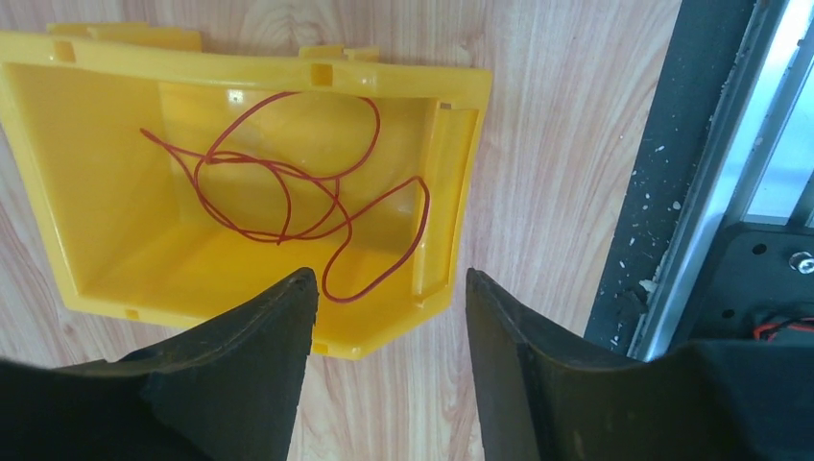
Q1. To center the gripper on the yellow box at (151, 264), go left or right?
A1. left

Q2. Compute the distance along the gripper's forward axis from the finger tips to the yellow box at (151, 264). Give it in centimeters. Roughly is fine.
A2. 4 cm

